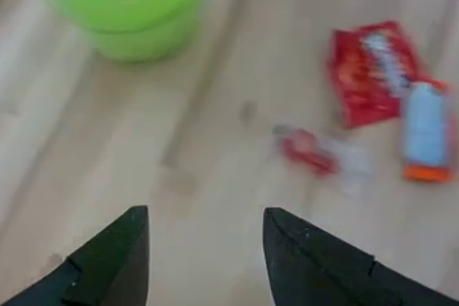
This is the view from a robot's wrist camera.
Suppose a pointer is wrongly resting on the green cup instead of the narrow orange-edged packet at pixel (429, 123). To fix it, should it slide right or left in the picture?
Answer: Right.
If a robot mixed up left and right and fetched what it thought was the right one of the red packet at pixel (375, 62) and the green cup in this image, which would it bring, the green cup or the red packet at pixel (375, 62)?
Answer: The green cup.
